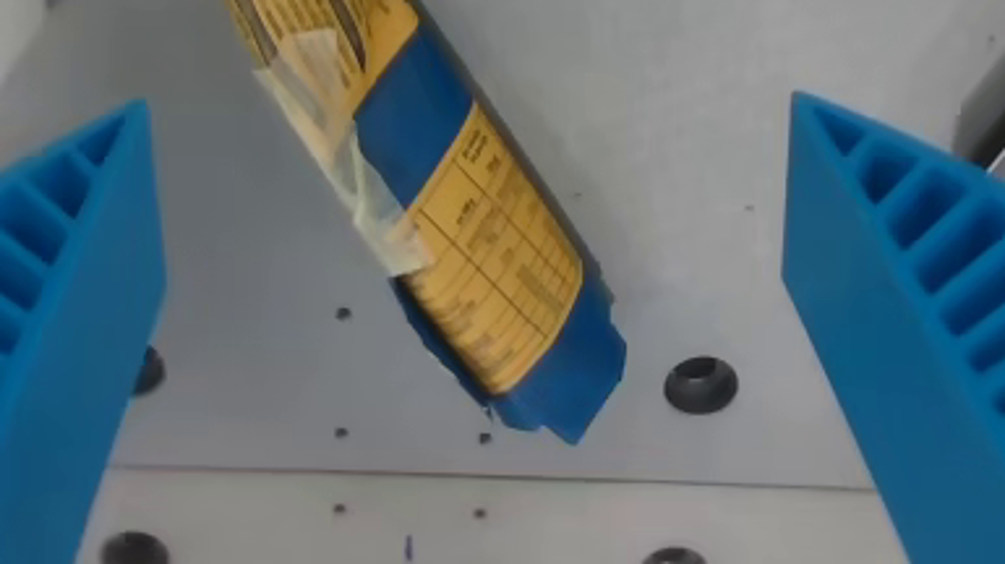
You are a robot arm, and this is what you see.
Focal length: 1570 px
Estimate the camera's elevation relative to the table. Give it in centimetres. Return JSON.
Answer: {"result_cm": 31.4}
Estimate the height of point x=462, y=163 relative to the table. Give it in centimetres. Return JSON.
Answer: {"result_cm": 2.1}
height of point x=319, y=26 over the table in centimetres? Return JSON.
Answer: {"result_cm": 3.1}
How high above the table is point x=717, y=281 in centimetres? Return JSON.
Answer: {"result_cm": 0.0}
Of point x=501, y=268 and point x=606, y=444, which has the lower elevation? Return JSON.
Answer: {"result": "point x=606, y=444"}
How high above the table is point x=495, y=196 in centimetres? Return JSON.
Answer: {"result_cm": 2.0}
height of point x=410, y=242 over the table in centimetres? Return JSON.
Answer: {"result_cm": 3.6}
